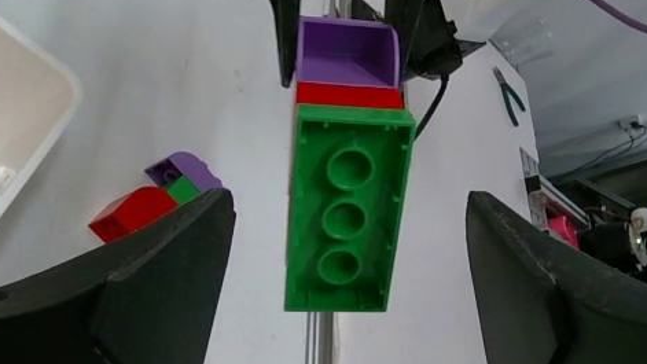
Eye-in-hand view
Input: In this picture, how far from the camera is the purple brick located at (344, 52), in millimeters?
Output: 181mm
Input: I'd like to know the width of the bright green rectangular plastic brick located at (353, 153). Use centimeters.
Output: 3.0cm
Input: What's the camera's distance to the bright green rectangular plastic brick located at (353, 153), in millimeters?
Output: 141mm
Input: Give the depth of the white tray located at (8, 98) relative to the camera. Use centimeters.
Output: 27.8cm
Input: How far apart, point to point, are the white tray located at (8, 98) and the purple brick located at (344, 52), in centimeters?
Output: 20.3cm
